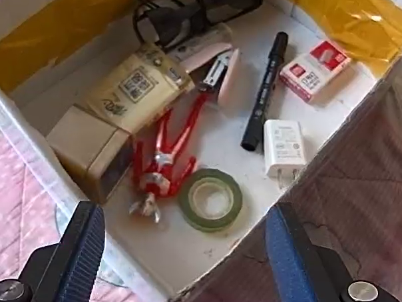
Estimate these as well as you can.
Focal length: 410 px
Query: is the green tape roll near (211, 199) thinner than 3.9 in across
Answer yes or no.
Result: Yes
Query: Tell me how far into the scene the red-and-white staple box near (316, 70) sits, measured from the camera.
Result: 14 in
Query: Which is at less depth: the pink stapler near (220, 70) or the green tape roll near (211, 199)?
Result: The green tape roll
